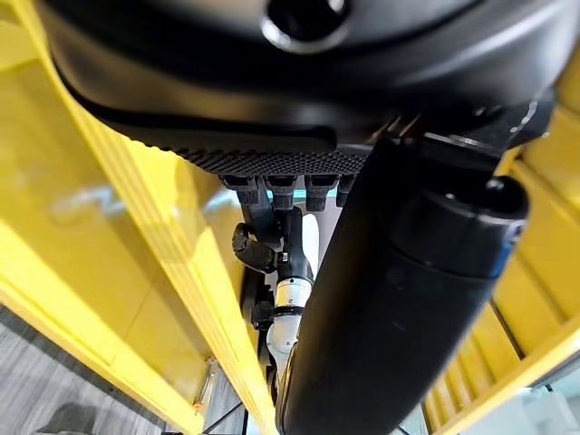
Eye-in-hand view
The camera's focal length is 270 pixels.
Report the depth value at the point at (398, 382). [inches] Roughly 2.9 in.
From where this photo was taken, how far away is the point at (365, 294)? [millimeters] Roughly 66 mm.
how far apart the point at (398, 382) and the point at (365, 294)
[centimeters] Roughly 2.9 cm.
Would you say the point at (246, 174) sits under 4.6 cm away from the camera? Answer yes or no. No.
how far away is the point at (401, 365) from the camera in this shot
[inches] Roughly 2.8 in.
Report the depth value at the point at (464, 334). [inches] Roughly 2.6 in.
